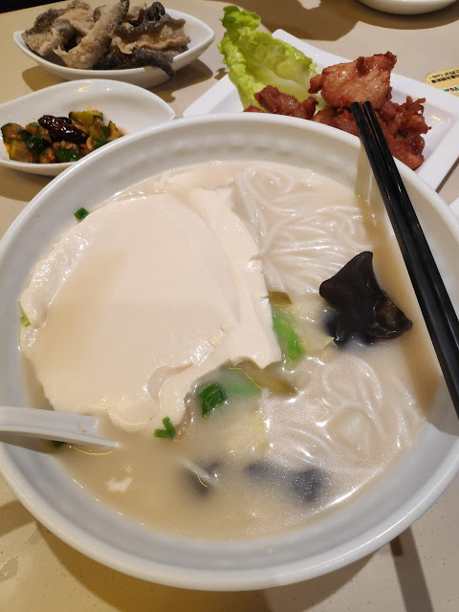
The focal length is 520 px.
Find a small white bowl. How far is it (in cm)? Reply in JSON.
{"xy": [134, 74], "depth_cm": 45.4}
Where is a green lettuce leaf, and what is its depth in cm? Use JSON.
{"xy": [262, 58], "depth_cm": 44.7}
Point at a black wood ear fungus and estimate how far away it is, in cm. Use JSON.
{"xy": [360, 304], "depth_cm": 27.5}
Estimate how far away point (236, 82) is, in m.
0.448
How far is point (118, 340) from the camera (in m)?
0.273
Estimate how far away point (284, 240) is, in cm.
31.9
